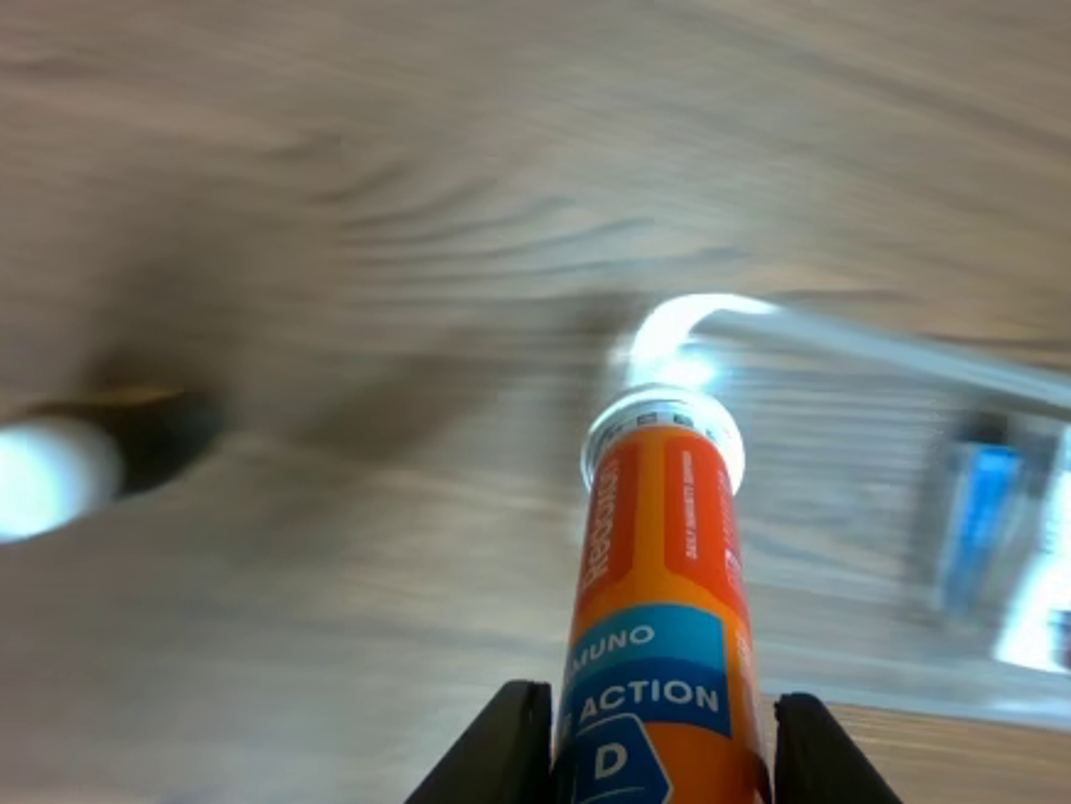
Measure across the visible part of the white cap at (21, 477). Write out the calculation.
Physical size ≈ 2.8 cm
Endpoints: (4, 428), (41, 532)
Size in the image = sqrt((41 - 4)^2 + (532 - 428)^2) = 110 px
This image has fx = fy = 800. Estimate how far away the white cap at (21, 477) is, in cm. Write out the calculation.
Depth = focal length * physical size / size in the image = 800 * 2.8 / 110 = 20.4 cm
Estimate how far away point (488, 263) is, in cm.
32.6
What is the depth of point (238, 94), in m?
0.29
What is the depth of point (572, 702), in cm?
9.5
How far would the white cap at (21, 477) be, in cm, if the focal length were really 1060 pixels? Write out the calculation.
Depth = focal length * physical size / size in the image = 1060 * 2.8 / 110 = 27.0 cm
